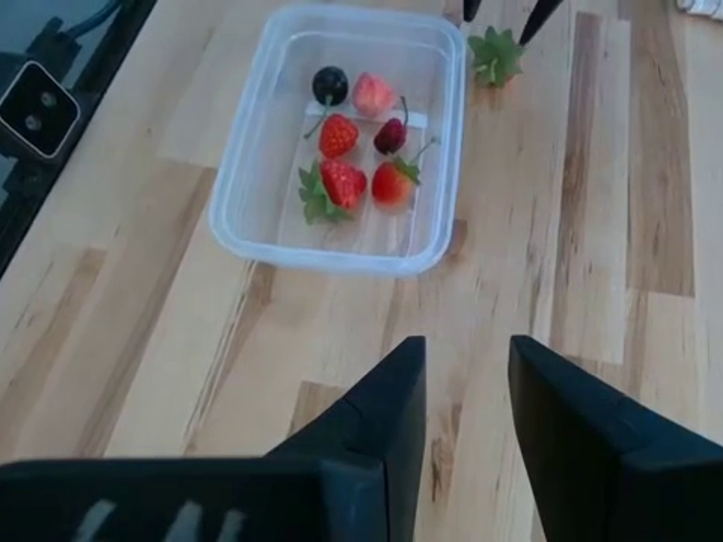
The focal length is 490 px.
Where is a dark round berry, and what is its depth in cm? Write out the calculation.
Position in the image: (330, 82)
Edges: (329, 66), (329, 104)
Span in pixels = 104 - 66 = 38 px
Actual span ≈ 2.4 cm
Depth = focal length · actual span / span in pixels = 490 · 2.4 / 38 = 30.9 cm
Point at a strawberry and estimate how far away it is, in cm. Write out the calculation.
Position in the image: (374, 95)
Edges: (357, 81), (386, 110)
Span in pixels = √((386 - 357)² + (110 - 81)²) = 41 px
Actual span ≈ 2.8 cm
Depth = focal length · actual span / span in pixels = 490 · 2.8 / 41 = 33.5 cm
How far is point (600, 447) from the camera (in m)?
0.062
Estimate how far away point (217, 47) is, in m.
0.338
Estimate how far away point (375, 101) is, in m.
0.316
